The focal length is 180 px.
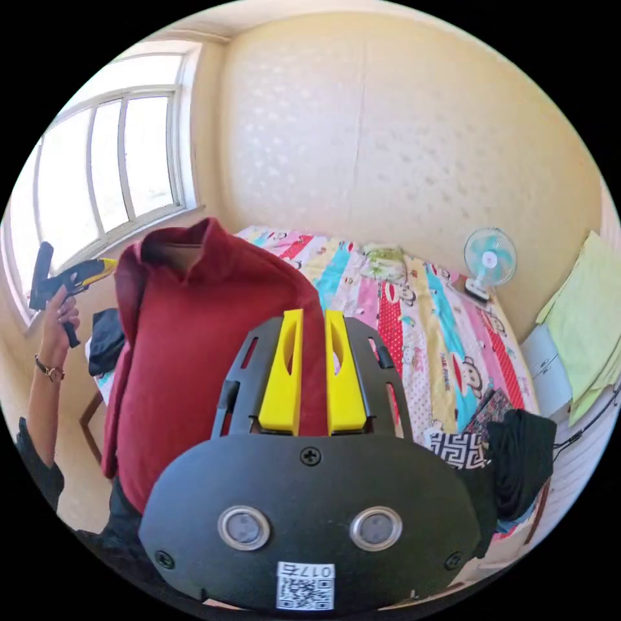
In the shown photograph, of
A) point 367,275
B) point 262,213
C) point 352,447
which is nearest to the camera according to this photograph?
point 352,447

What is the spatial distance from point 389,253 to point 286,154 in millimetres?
1112

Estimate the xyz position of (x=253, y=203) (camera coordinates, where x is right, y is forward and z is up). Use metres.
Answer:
(-0.532, 1.450, 1.046)

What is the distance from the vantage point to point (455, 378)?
0.529 meters

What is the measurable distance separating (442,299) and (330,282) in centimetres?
65.7

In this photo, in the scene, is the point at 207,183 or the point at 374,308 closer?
the point at 374,308

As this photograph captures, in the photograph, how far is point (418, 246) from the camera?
1.165m

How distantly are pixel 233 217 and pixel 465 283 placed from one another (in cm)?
212.7

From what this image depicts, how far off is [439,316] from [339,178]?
3.720 ft

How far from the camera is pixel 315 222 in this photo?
1.373m

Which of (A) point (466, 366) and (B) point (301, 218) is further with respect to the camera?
(B) point (301, 218)

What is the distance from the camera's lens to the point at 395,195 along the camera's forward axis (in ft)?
3.338

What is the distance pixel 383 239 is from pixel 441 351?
96.7 centimetres

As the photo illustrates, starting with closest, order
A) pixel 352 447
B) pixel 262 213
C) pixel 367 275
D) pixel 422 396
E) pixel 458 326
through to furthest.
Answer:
pixel 352 447, pixel 422 396, pixel 458 326, pixel 367 275, pixel 262 213

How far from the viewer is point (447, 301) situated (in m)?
0.867

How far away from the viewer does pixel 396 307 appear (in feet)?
2.661

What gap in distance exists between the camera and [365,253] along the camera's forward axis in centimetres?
118.7

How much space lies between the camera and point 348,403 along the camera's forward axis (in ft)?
0.215

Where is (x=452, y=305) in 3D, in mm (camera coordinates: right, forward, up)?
(802, 843, 60)

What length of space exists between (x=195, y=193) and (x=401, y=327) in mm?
1958

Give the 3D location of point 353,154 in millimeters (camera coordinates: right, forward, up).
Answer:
(298, 943, 1116)

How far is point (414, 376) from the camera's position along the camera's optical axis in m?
0.544

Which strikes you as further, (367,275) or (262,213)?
(262,213)
